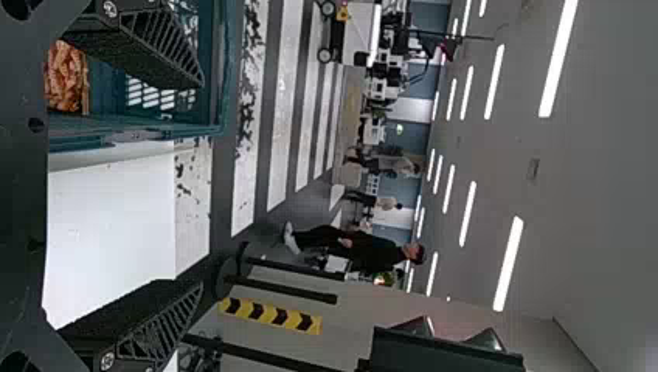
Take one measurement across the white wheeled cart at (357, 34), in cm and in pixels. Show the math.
Actual span ≈ 62.7 cm
Endpoints: (329, 34), (379, 34)
Span in the image = 379 − 329 = 50 px
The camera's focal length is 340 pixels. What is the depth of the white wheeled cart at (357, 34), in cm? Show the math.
Depth = focal length × actual span / span in the image = 340 × 62.7 / 50 = 426.4 cm
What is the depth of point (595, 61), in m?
2.859
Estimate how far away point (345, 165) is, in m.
7.001
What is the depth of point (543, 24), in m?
4.117
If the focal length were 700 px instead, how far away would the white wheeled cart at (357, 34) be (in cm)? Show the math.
Depth = focal length × actual span / span in the image = 700 × 62.7 / 50 = 877.8 cm
